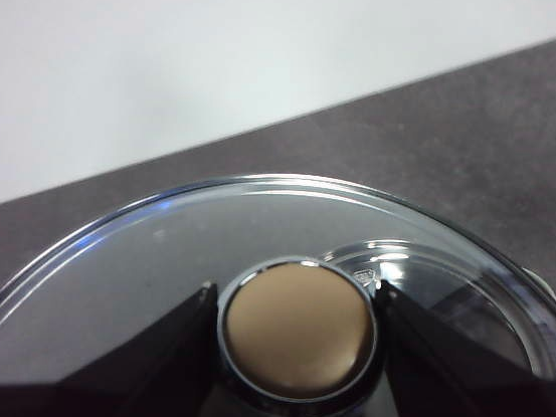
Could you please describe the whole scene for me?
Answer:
A clear, round lid with a metallic rim fills the lower part of the view, and its knob has a brown top with a silver ring around it. Dark, blurry shapes that look like gripper fingers sit on either side of the knob. Behind the lid are a dark grey surface and a plain, pale area at the top.
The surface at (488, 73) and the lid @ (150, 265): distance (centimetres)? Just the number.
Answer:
90.1
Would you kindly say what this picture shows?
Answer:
The picture shows a close-up of a clear, round lid with a shiny rim and a knob with a brown top, held near dark gripper-like parts.
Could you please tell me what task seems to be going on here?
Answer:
Handling a glass lid
